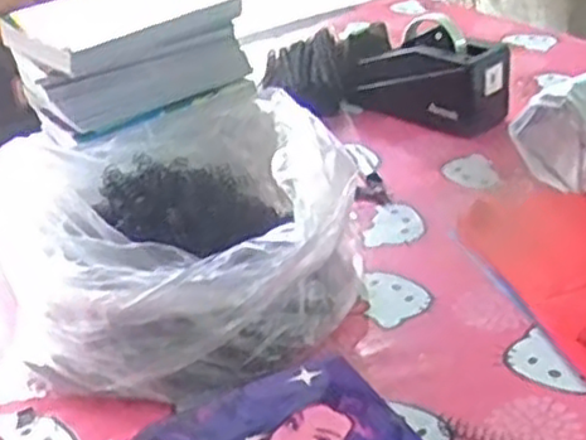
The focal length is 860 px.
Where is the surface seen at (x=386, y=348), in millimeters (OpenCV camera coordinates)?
(74, 102, 689)

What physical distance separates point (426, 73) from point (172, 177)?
0.444 meters

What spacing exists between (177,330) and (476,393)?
222 mm

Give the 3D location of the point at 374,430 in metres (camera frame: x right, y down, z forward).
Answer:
(0.053, 0.136, 0.562)

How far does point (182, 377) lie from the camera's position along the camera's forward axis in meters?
0.641

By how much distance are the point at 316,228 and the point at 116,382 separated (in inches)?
7.38

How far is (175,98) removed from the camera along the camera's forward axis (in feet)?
2.807

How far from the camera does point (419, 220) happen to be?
863 millimetres

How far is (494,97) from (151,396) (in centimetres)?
56.3

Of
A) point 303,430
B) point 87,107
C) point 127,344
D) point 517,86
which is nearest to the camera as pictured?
point 303,430

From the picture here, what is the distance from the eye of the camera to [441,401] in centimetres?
63.4

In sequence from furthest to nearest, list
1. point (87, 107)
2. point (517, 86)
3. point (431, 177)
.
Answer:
point (517, 86) > point (431, 177) > point (87, 107)

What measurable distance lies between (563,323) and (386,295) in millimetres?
149

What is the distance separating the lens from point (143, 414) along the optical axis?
64.7cm

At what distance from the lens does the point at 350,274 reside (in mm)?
737

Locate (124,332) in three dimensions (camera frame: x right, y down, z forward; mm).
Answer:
(-122, 81, 619)

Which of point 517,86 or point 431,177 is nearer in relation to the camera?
point 431,177

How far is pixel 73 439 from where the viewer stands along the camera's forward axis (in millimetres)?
623

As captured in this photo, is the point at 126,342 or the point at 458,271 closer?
the point at 126,342

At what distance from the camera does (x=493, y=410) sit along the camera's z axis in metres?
0.615

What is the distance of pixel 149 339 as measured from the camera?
0.624 metres

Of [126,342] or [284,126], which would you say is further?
[284,126]

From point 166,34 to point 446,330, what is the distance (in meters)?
0.386
